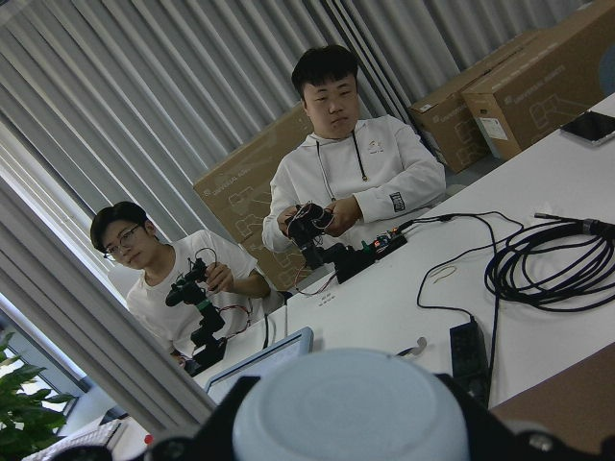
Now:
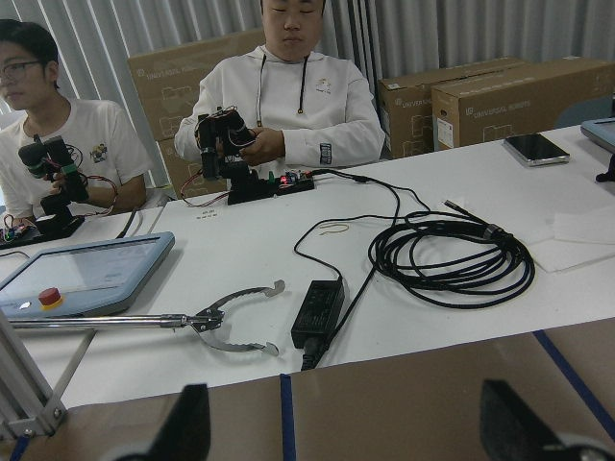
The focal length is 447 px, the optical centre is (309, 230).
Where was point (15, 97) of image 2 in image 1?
[136, 258]
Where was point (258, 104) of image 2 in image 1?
[326, 184]
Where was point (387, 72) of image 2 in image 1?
[413, 97]
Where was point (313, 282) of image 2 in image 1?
[452, 330]
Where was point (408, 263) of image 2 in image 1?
[526, 283]
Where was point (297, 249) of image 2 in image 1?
[420, 303]
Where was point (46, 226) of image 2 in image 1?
[202, 356]
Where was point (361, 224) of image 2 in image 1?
[466, 260]
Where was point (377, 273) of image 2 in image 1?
[501, 301]
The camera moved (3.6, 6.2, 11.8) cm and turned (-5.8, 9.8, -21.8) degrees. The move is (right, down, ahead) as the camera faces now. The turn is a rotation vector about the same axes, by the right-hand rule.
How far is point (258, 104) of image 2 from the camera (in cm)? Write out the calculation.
Same point in image 1: (326, 184)
Lens distortion: small
Corrected for the turn = (326, 184) rotated by (5.8, -9.8, 21.8) degrees = (276, 134)
Parallax in y = 134 − 104 = 30 px
Pixels from centre = 134 − 230 = -96 px
Depth = (focal length × move down − pixels from centre × move ahead) / parallax = (447 × 6.2 − (-96) × 11.8) / 30 = (2771.4 − (-1132.8)) / 30 = 3904.2 / 30 = 130.1 cm
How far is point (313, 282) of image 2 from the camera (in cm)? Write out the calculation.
Same point in image 1: (452, 330)
Lens distortion: small
Corrected for the turn = (452, 330) rotated by (5.8, -9.8, 21.8) degrees = (335, 311)
Parallax in y = 311 − 282 = 29 px
Pixels from centre = 311 − 230 = 81 px
Depth = (focal length × move down − pixels from centre × move ahead) / parallax = (447 × 6.2 − 81 × 11.8) / 29 = (2771.4 − 955.8) / 29 = 1815.6 / 29 = 62.6 cm
